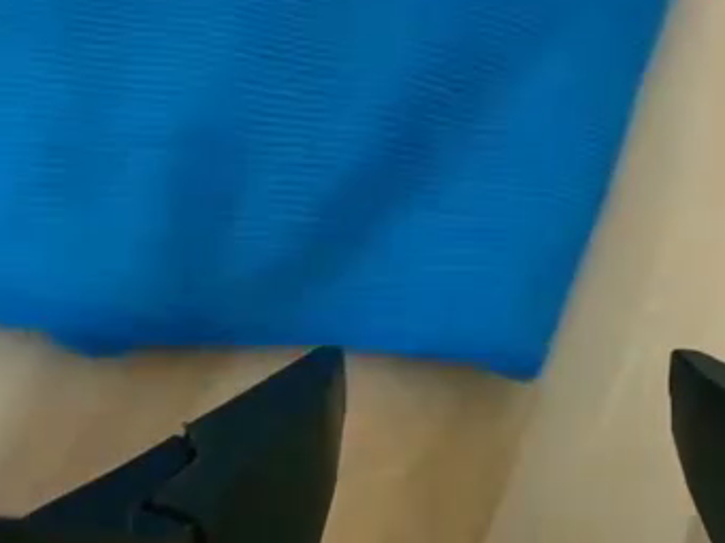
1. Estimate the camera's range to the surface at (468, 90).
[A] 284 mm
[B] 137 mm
[B] 137 mm
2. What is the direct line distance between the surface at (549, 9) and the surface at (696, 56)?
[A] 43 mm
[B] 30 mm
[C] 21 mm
[A] 43 mm
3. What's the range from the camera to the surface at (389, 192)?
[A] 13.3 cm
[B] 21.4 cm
[A] 13.3 cm
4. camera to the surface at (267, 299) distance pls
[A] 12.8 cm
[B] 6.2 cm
[A] 12.8 cm
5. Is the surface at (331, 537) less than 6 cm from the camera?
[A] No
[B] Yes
[A] No
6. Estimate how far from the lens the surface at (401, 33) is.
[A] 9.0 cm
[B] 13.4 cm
[B] 13.4 cm
